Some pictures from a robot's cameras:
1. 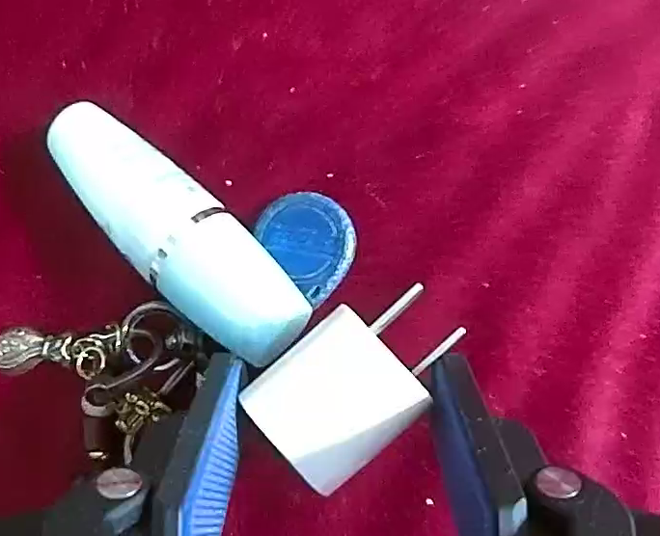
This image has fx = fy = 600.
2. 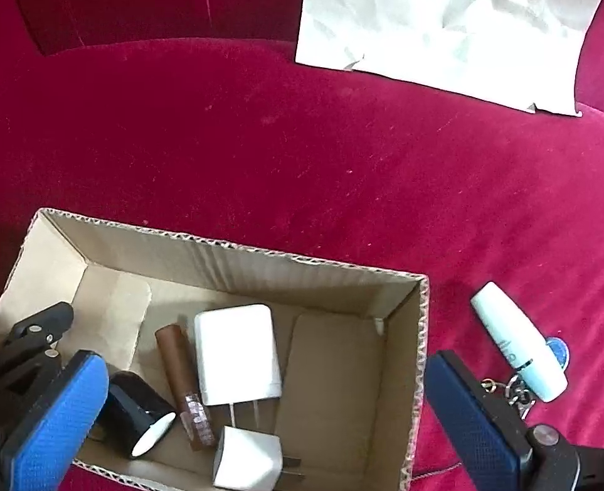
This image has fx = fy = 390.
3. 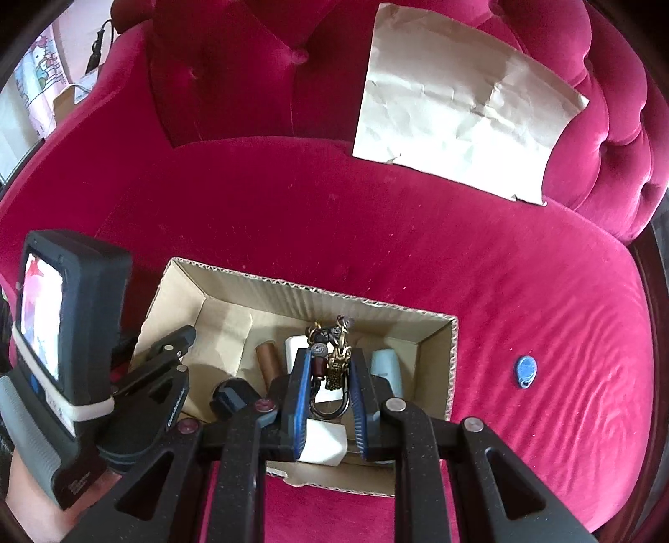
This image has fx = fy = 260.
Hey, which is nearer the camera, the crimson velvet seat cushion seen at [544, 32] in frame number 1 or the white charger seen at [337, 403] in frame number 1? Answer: The white charger
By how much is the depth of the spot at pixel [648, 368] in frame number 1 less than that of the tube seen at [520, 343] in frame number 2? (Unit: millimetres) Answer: 59 mm
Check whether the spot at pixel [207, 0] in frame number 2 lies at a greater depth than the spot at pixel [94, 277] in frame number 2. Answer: Yes
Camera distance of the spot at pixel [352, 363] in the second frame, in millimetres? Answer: 211 mm
